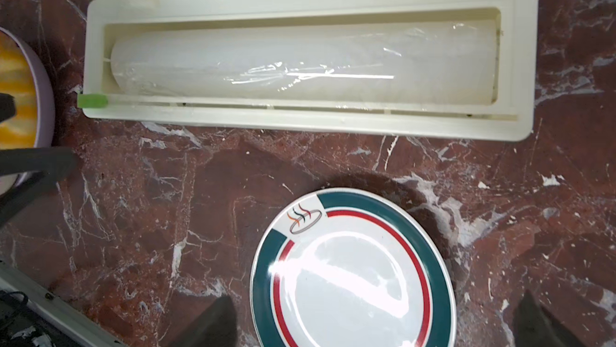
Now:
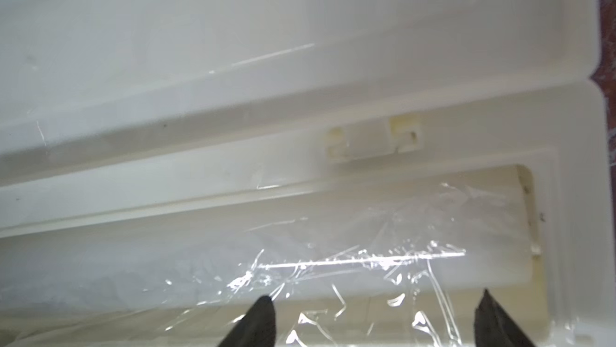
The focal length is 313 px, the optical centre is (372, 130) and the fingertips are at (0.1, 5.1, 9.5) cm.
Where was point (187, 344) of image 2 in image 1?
[288, 98]
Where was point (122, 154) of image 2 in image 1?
out of view
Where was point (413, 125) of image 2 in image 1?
out of view
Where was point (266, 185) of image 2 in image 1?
[368, 5]
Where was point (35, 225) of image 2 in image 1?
[229, 16]
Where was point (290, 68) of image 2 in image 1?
out of view
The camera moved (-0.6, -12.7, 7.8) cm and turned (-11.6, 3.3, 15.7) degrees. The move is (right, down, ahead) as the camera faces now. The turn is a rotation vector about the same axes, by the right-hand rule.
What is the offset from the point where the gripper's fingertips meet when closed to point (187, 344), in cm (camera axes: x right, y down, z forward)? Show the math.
In image 1: (288, 98)
Lens distortion: small
Corrected for the turn = (288, 98) rotated by (11.6, -3.3, -15.7) degrees = (250, 60)
Disparity in y = 60 - 344 = -284 px
Pixels from centre = 60 - 130 = -70 px
Depth = (focal length * move down - pixels from centre * move ahead) / disparity = (313 * (-12.7) - (-70) * 7.8) / (-284) = (-3975.1 - (-546)) / (-284) = -3429.1 / (-284) = 12.1 cm
Right of the camera ≈ -7.2 cm
Down from the camera ≈ 7.7 cm
From the fingertips = (right, down, depth) - fingertips = (-7.2, 7.7, 12.1) - (0.1, 5.1, 9.5) = (-7.3, 2.6, 2.6) cm
If I closed now, would that point be between the fingertips? no
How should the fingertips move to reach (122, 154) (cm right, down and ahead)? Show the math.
In image 1: out of view, so can't triangulate
Depth ≈ 10.9 cm
Right of the camera = (x - centre x) * depth / focal length = (122 - 372) * 10.9 / 313 = -8.7 cm
Down from the camera = (y - centre y) * depth / focal length = (154 - 130) * 10.9 / 313 = 0.8 cm
From the fingertips = (right, down, depth) - fingertips = (-8.7, 0.8, 10.9) - (0.1, 5.1, 9.5) = (-8.8, -4.3, 1.4) cm
If I closed now, would that point be between the fingertips? no
